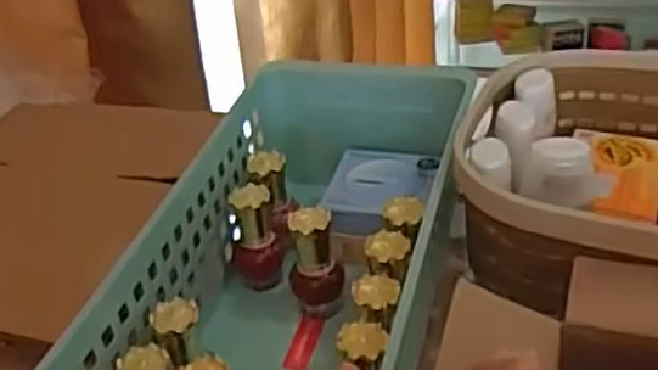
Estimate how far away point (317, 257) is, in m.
0.440
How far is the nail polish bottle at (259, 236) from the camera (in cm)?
47.6
